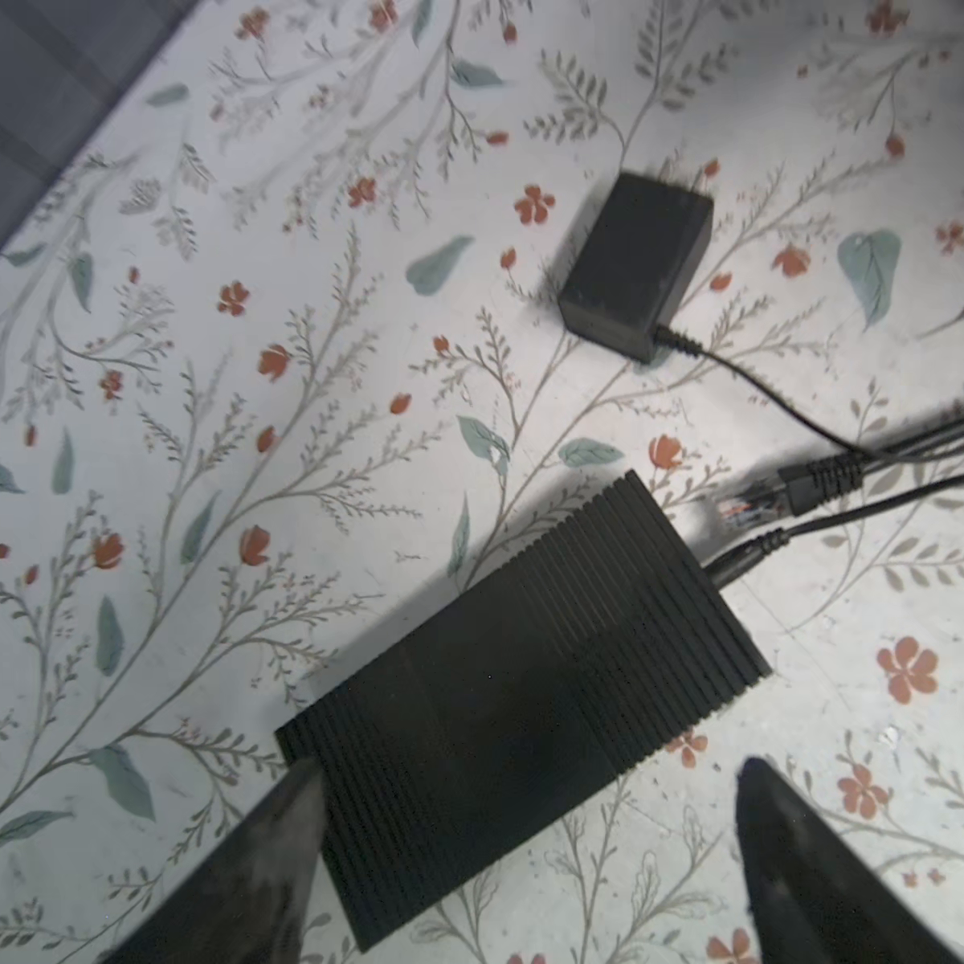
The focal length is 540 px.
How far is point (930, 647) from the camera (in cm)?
16.0
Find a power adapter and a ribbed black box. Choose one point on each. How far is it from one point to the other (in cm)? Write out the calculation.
Power adapter: pixel (637, 263), depth ≈ 17.8 cm
Ribbed black box: pixel (594, 647), depth ≈ 15.8 cm
Gap in the image plane ≈ 11.4 cm
Depth gap = 17.8 - 15.8 = 2.0 cm
Total distance = √(gap in the image plane² + depth gap²) = √(11.4² + 2.0²) = 11.6 cm
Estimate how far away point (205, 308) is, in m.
0.25
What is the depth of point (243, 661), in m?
0.21
